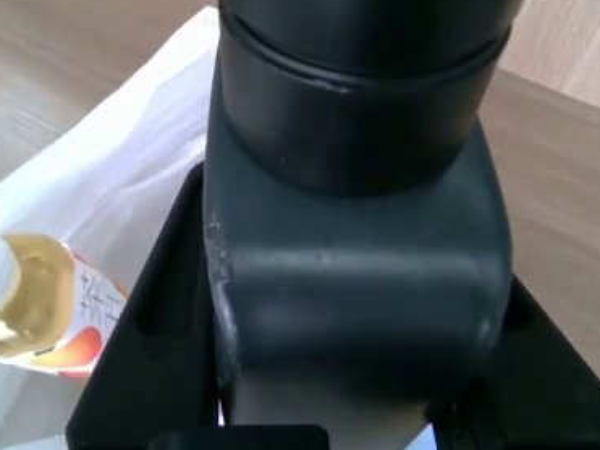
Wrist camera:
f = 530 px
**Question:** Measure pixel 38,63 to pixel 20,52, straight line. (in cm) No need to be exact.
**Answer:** 3 centimetres

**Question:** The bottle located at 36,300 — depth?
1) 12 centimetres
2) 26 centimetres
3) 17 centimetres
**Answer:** 2) 26 centimetres

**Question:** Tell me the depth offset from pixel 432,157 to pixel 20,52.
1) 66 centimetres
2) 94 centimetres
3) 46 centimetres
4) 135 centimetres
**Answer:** 3) 46 centimetres

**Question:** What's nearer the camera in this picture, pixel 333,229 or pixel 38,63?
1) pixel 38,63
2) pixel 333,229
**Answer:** 2) pixel 333,229

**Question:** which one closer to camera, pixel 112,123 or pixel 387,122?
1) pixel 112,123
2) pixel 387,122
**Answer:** 2) pixel 387,122

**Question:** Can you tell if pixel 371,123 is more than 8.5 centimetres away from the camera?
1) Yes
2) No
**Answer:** 2) No

